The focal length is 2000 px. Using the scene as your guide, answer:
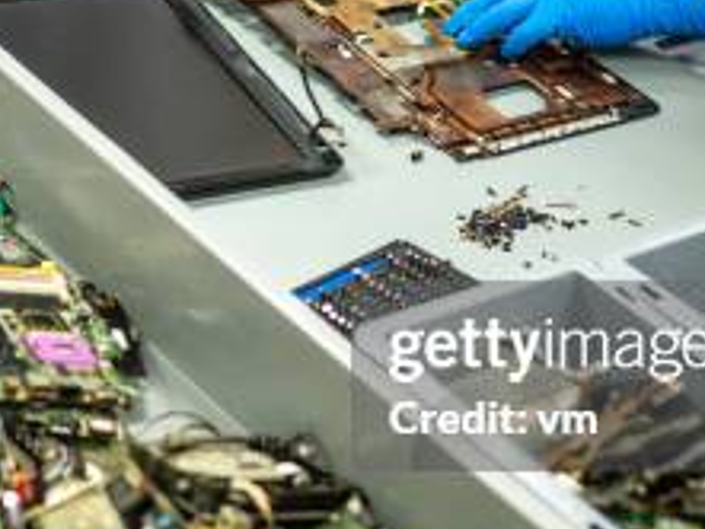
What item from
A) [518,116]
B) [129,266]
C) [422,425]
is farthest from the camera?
[518,116]

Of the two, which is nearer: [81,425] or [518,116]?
[81,425]

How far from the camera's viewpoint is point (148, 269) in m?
1.71

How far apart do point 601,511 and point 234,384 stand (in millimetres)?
328

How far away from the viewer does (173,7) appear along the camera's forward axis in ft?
7.09

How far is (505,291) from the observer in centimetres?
160

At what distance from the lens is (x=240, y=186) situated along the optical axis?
1905mm

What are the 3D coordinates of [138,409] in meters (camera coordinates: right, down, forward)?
(-0.18, 0.12, 1.65)

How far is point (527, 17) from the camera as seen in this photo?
209 cm

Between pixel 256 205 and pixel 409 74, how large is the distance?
0.92 feet

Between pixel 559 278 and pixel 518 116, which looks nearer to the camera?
pixel 559 278

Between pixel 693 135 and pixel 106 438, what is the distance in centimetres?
79

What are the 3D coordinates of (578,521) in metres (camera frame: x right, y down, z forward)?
(0.15, 0.17, 1.39)

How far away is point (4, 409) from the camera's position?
1539 millimetres

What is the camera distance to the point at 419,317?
160 centimetres

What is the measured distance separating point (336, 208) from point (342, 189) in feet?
0.11

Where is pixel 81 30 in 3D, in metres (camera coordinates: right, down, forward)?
(-0.29, -0.25, 2.11)

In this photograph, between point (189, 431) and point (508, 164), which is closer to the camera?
point (189, 431)

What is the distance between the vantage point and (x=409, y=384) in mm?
1498

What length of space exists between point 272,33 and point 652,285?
669 millimetres

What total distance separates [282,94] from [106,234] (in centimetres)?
36

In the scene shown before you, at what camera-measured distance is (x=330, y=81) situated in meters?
2.08

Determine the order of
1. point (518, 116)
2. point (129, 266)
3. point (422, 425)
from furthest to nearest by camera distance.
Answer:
1. point (518, 116)
2. point (129, 266)
3. point (422, 425)
